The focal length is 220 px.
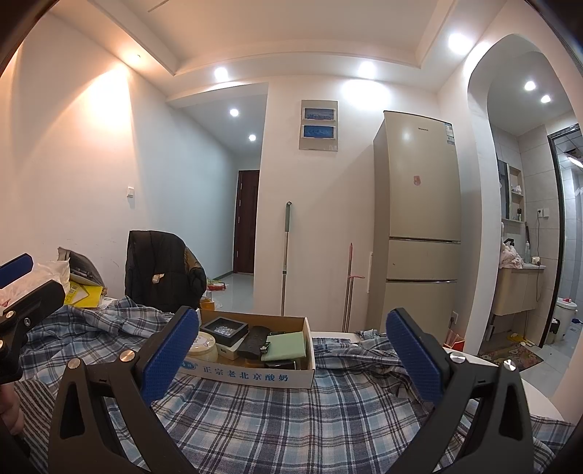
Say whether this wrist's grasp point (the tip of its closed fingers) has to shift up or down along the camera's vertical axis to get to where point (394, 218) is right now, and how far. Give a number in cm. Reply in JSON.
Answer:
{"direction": "up", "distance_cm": 18.2}

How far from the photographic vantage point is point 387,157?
4.009ft

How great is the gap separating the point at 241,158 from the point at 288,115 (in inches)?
119.20

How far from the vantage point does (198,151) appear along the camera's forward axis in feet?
9.528

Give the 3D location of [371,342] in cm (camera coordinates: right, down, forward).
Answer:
(15.7, 19.3, 38.6)

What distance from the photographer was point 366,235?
1.678 metres

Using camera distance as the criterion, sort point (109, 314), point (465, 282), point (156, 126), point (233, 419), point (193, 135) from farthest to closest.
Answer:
point (193, 135) → point (156, 126) → point (465, 282) → point (109, 314) → point (233, 419)

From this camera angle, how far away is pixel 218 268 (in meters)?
3.926

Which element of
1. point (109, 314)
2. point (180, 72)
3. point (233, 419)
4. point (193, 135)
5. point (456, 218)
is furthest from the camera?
point (193, 135)

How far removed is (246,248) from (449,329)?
3918 mm

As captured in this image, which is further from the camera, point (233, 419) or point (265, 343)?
point (265, 343)

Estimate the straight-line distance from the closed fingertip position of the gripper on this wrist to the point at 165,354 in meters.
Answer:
0.077

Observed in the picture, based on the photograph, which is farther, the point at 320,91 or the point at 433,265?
the point at 320,91

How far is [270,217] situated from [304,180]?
40.8 cm

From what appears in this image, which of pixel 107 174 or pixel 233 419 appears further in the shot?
pixel 107 174

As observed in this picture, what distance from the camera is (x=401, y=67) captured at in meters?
1.328

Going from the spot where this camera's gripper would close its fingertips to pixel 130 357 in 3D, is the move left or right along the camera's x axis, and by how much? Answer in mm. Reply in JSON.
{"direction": "left", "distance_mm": 61}

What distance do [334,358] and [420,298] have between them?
1.110 metres

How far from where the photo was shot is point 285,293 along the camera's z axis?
5.813ft

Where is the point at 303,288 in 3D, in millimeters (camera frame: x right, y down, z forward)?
(104, 355, 1752)

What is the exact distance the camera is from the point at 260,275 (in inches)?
70.95

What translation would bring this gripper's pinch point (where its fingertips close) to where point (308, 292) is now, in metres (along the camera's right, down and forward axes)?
(0.138, 0.356, 1.618)

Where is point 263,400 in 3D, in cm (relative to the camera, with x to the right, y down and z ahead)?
(-3.7, 21.4, 25.0)

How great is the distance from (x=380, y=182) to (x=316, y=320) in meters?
1.174

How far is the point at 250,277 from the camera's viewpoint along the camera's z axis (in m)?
4.317

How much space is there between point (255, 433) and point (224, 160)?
4.229 metres

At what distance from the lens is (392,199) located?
1.191 m
